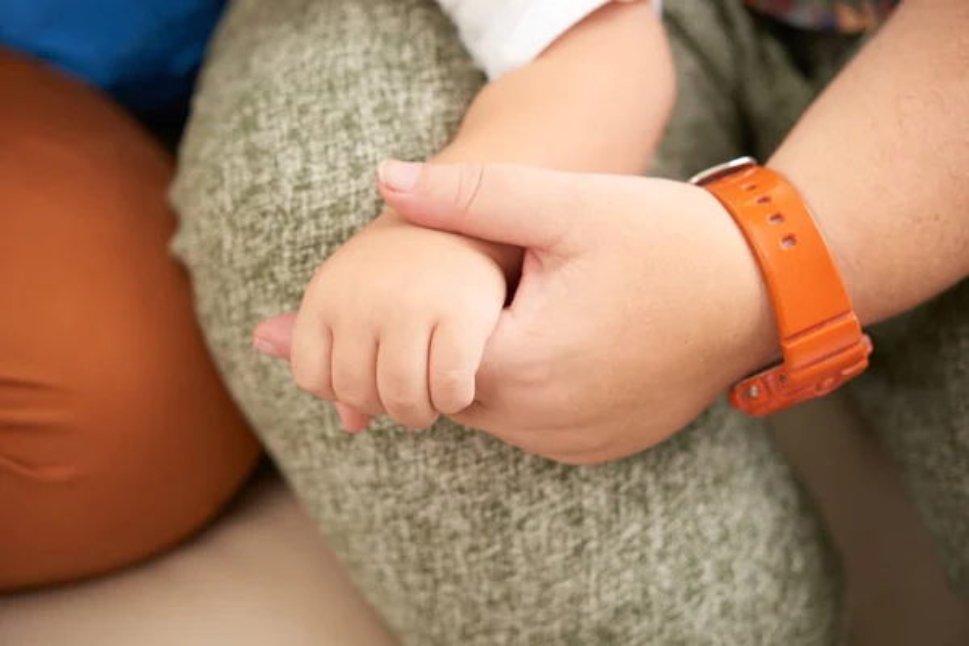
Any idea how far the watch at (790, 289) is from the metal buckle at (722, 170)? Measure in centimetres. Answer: 4.7
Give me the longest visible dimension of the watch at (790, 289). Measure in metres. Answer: 0.070
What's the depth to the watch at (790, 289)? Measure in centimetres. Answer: 36.9
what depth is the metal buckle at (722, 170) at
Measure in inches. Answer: 15.5
